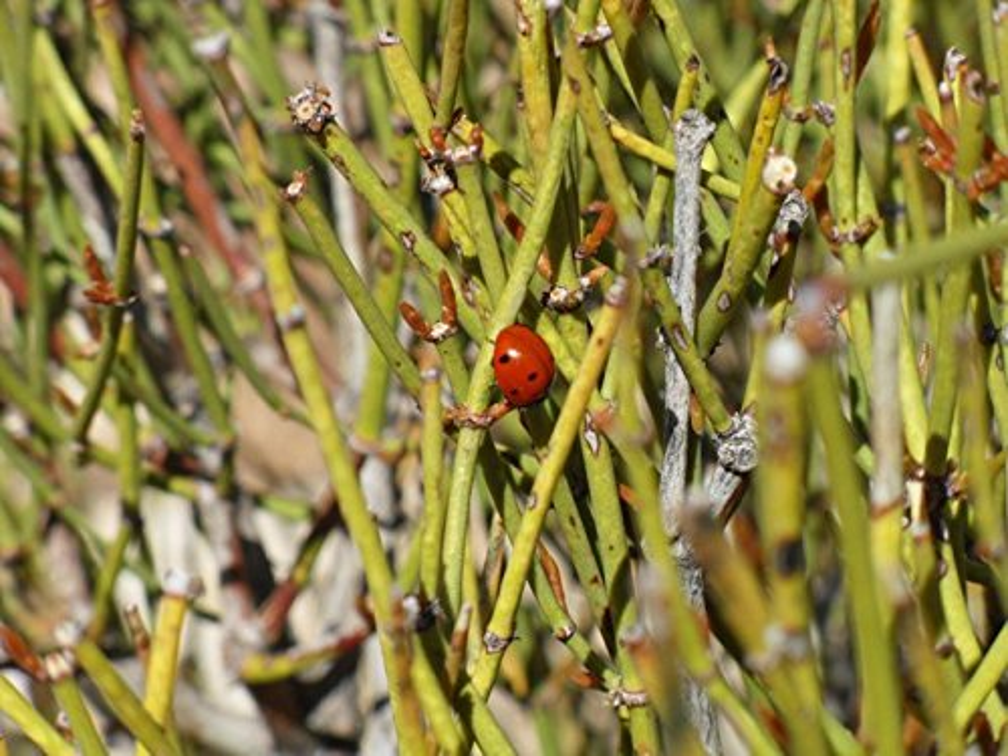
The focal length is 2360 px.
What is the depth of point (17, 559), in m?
0.332
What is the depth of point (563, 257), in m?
0.196
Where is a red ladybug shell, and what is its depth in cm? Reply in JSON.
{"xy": [523, 365], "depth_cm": 18.7}
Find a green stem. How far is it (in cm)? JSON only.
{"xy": [117, 283], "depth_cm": 24.8}
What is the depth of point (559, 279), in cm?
19.6
